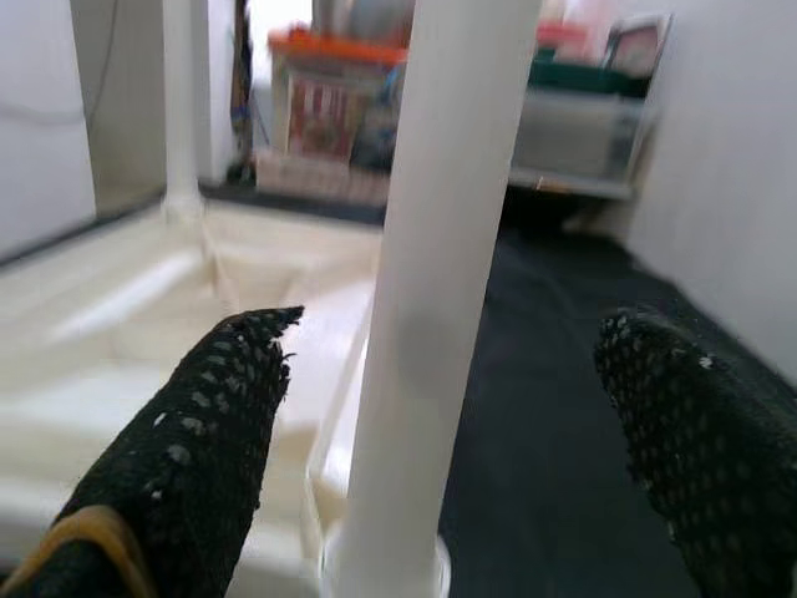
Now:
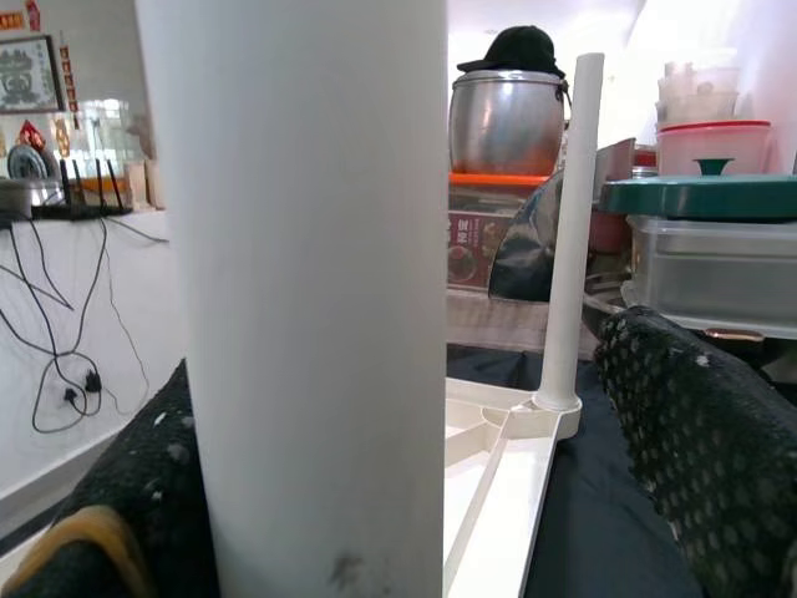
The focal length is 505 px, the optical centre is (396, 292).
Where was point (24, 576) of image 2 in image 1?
on the gripper
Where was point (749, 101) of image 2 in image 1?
[573, 7]
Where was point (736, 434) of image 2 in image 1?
on the gripper
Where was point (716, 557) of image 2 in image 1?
on the gripper
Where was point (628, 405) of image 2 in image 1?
on the gripper
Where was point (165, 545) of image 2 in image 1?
on the gripper
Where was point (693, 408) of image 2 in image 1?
on the gripper
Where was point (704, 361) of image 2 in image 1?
on the gripper
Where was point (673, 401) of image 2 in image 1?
on the gripper
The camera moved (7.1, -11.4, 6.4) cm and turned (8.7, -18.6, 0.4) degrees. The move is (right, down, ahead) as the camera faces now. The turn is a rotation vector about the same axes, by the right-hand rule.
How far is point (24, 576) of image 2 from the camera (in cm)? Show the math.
Match in image 1: it moves with the camera, so can't triangulate
Depth ≈ 5.0 cm
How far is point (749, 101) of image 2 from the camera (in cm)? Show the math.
Match in image 1: (573, 7)
Lens distortion: small
Corrected for the turn = (573, 7) rotated by (-8.7, 18.6, -0.4) degrees = (763, 58)
Disparity in y = 58 - 101 = -43 px
Pixels from centre = 58 - 292 = -234 px
Depth = (focal length × move down - pixels from centre × move ahead) / disparity = (505 × (-11.4) - (-234) × 6.4) / (-43) = (-5757 - (-1497.6)) / (-43) = -4259.4 / (-43) = 99.1 cm
